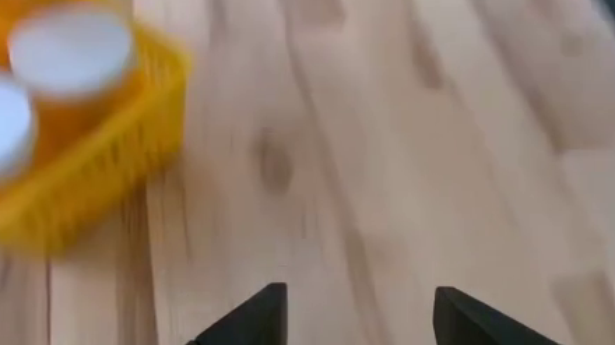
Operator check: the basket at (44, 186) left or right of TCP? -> left
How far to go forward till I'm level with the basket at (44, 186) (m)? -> 0.060
